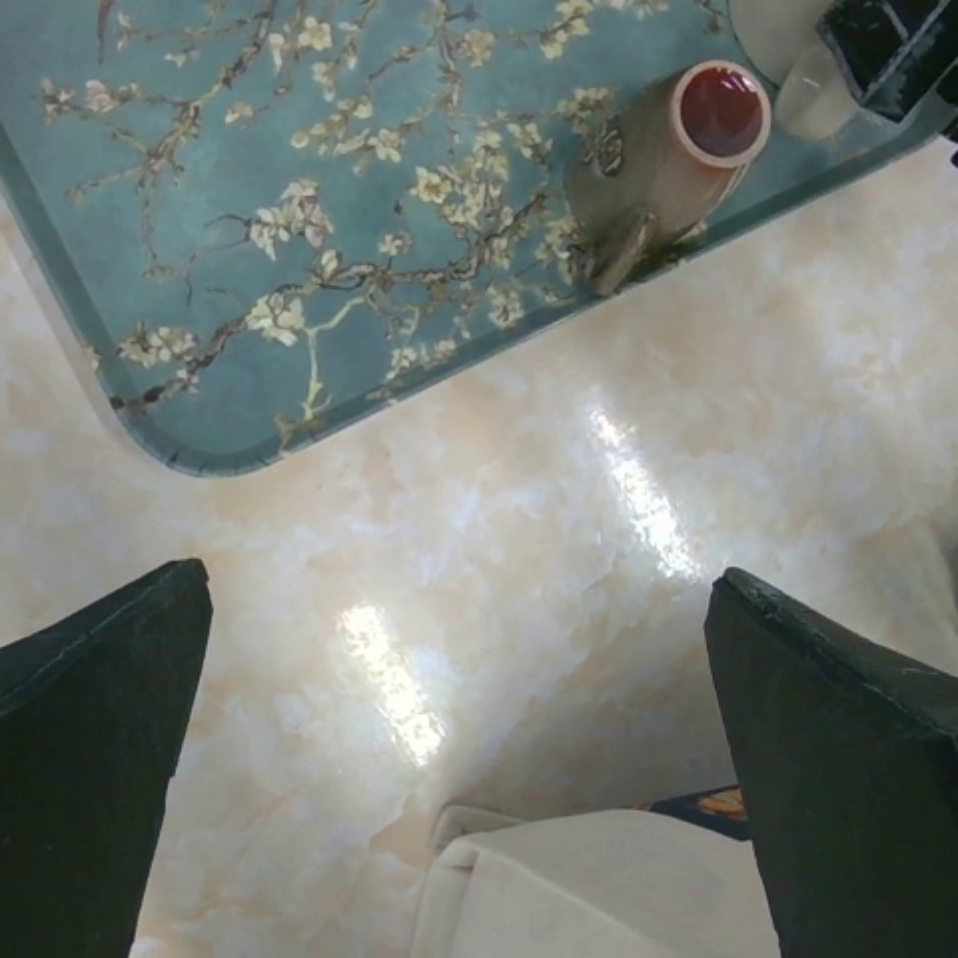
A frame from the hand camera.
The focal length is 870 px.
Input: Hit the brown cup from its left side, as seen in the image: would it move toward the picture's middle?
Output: No
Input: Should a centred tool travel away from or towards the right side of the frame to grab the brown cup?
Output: Towards
